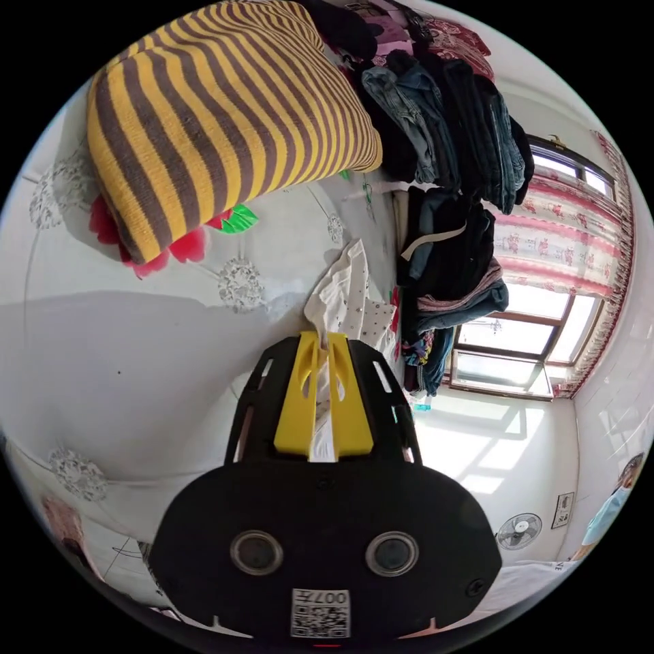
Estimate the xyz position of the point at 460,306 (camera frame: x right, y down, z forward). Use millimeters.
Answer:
(440, -90, 548)

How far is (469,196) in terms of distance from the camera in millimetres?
371

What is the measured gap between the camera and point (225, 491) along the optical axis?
4.0 centimetres

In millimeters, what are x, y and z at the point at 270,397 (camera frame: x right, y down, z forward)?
(-25, 28, 77)

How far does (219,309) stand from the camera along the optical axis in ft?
0.38

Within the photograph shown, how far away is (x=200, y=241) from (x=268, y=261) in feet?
0.20

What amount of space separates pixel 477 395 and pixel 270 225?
320.9 centimetres

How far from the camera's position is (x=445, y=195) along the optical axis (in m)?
0.40

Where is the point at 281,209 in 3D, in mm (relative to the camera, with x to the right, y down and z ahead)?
(-43, -111, 148)

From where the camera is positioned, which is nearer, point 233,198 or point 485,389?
point 233,198

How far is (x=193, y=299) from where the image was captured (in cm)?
9.7

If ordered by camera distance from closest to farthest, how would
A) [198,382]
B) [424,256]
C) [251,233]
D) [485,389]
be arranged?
[198,382]
[251,233]
[424,256]
[485,389]

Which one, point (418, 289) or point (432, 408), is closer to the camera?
point (418, 289)

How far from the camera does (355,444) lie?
0.06 meters

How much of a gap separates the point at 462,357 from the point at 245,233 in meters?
3.21

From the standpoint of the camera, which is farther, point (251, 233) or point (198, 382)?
point (251, 233)

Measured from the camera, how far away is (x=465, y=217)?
41.2 centimetres

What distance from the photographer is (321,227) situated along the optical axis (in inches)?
7.95

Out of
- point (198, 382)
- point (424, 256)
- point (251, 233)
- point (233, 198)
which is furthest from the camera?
point (424, 256)

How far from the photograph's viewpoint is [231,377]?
0.12m

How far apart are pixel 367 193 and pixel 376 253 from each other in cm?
13.0

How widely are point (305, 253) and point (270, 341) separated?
0.317 feet

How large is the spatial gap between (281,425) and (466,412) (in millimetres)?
3068
